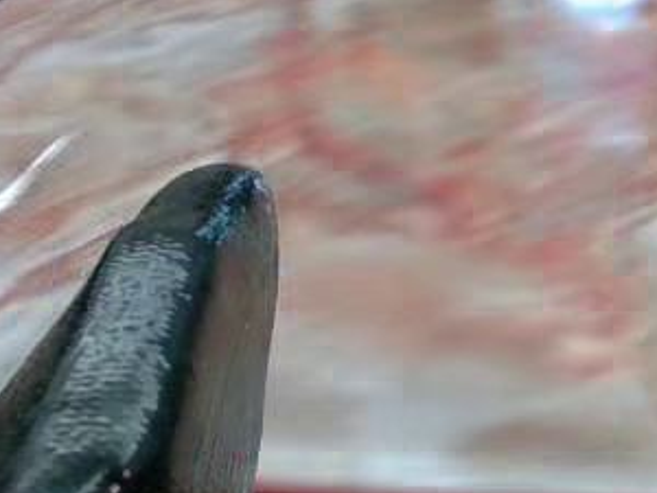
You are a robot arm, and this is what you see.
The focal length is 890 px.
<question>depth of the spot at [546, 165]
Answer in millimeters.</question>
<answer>461 millimeters</answer>
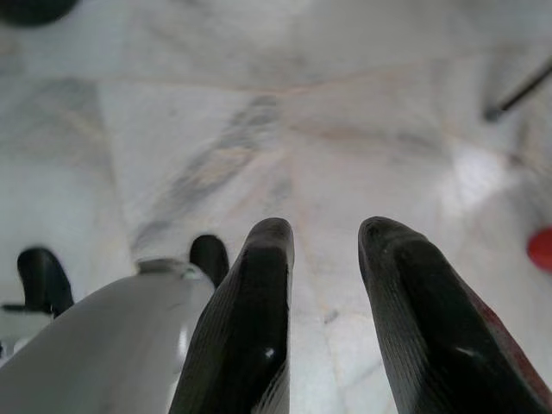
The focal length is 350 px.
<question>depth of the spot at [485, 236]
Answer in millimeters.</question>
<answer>735 millimeters</answer>
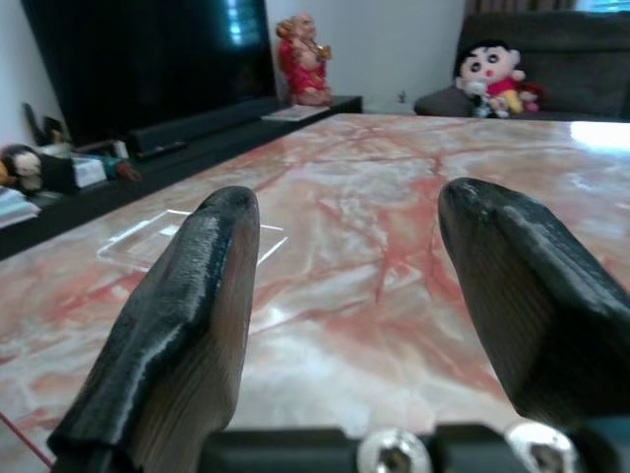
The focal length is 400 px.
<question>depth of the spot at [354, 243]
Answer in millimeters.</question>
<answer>403 millimeters</answer>
